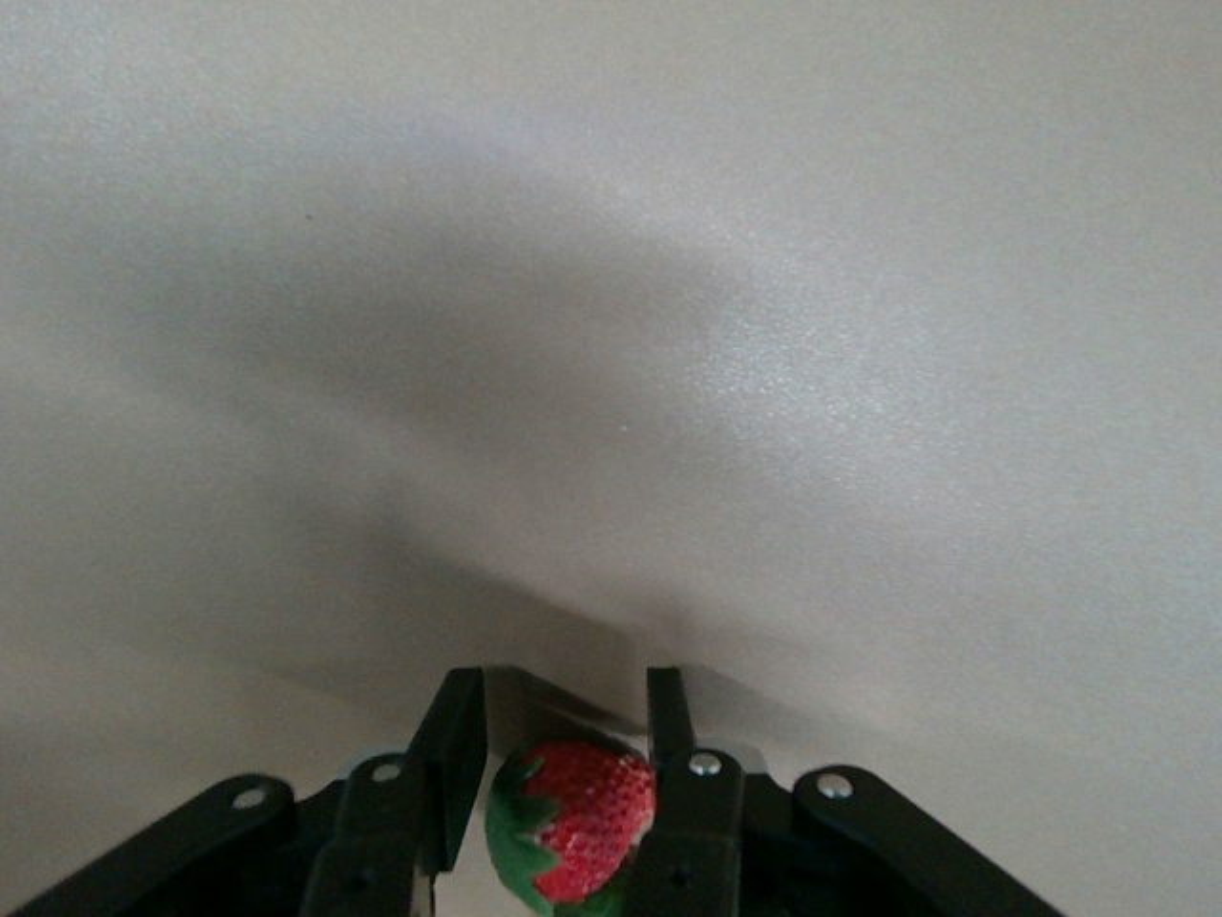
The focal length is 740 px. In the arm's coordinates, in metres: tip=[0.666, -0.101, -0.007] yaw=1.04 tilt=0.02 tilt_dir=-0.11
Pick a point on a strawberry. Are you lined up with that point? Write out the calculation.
Strawberry: pixel (573, 822)
Going straight down, the gripper lands at: (567, 730)
Error right in the picture ≈ 0.002 m
Error up in the picture ≈ -0.006 m
Picture right, in the arm's axes = (cos(yaw), sin(yaw)) = (cos(1.04), sin(1.04)) = (0.506, 0.862)
Picture up, in the arm's axes = (-sin(yaw), cos(yaw)) = (-0.862, 0.506)
Move = error right × picture right + error up × picture up = 0.002 × (0.506, 0.862) + (-0.006) × (-0.862, 0.506) = (0.006, -0.001) m
Target = tip + move = (0.666, -0.101) + (0.006, -0.001) = (0.672, -0.102) m
Distance to move = √(0.006² + (-0.001)²) = 0.006 m
Lined up (within 0.02 m)? 0.006 < 0.02, so yes
